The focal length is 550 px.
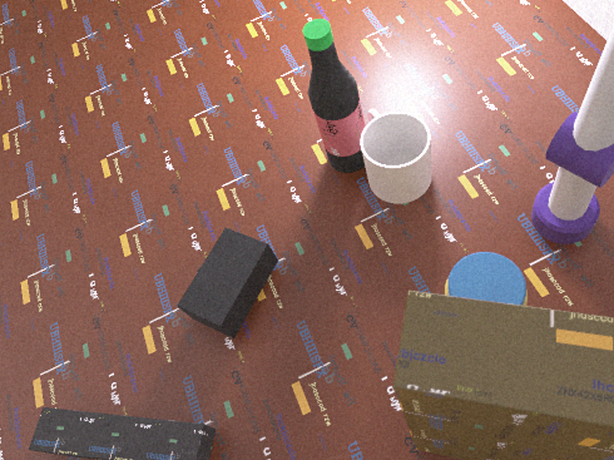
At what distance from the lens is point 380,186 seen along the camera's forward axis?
69.8 centimetres

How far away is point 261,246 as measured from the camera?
678 mm

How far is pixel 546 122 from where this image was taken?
2.393 ft

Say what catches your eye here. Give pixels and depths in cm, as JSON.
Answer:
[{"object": "mug", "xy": [396, 148], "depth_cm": 75.0}, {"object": "box", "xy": [228, 282], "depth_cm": 66.4}, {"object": "bottle", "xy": [333, 99], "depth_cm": 63.4}]

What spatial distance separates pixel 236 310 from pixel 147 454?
179 mm

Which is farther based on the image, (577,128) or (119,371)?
(119,371)

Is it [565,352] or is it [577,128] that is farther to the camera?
[577,128]

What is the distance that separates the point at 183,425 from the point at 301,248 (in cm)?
25.3

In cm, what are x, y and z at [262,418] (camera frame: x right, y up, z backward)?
(-5.0, -21.2, -63.1)

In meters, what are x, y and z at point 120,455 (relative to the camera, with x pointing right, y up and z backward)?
(-0.200, -0.243, -0.609)

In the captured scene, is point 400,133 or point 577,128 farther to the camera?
point 400,133

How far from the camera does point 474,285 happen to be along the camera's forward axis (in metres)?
0.51

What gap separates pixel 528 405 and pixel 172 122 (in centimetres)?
72.1

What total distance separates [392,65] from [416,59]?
0.04 metres

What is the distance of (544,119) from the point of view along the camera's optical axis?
0.73 meters

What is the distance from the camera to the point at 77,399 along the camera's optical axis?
27.24 inches

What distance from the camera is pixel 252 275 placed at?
2.195 ft

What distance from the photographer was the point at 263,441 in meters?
0.62
